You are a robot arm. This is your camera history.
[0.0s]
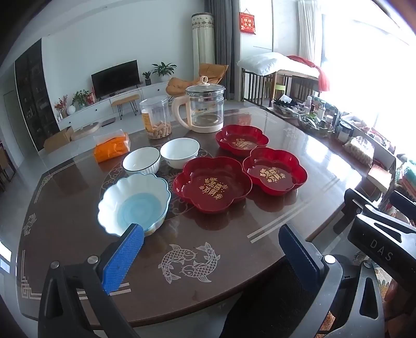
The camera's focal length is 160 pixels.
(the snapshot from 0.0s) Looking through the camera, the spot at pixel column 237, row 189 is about 39.2 cm away.
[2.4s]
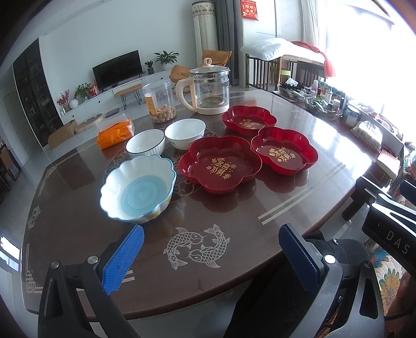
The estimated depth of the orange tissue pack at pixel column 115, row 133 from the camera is 49.7 cm.
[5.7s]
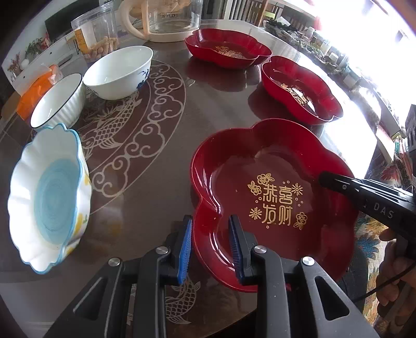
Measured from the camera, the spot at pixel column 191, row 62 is 25.1 cm away.
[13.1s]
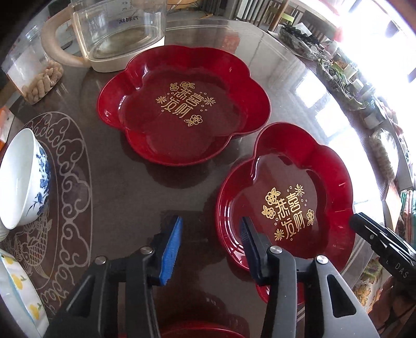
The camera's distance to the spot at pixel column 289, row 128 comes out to 14.5 cm.
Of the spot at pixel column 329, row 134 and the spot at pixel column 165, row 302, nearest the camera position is the spot at pixel column 165, row 302.
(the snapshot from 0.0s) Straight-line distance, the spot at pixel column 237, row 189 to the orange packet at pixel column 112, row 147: 47.3 cm.
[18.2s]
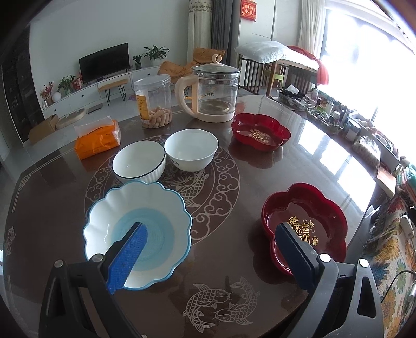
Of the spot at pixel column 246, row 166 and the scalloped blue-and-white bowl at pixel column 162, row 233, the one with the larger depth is the spot at pixel column 246, row 166.
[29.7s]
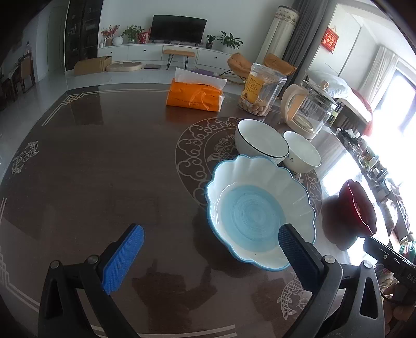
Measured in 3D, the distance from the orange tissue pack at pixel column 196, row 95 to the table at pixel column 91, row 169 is 30.4 cm.
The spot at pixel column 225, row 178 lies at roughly 23.7 cm from the camera.
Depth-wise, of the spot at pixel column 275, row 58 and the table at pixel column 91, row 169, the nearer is the table at pixel column 91, row 169.
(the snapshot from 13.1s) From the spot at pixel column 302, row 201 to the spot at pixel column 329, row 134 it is 15.6 cm.
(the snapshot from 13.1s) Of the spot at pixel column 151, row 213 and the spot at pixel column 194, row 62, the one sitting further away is the spot at pixel column 194, row 62.
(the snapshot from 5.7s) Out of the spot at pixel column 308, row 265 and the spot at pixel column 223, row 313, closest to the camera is the spot at pixel column 308, row 265.
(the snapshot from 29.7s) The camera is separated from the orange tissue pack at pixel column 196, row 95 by 37.4 cm.
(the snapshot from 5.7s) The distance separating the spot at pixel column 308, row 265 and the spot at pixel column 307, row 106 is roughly 28.7 cm.
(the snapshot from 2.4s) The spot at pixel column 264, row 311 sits 17.3 cm from the camera.
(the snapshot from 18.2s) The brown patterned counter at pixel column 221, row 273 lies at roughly 21.5 cm from the camera.
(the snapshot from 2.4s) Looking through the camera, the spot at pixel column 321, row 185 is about 32.5 cm away.
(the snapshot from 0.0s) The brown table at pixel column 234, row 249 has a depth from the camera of 28.7 cm.
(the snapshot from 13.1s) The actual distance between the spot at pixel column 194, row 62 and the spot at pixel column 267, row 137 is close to 14.3 cm.
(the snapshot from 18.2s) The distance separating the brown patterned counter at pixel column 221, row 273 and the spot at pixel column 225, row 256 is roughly 2.9 cm.
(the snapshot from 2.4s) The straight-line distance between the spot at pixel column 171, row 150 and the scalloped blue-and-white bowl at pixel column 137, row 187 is 15.4 cm.
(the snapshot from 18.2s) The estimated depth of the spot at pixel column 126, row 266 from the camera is 7.5 cm.
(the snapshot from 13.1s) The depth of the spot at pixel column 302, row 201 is 16.3 cm.
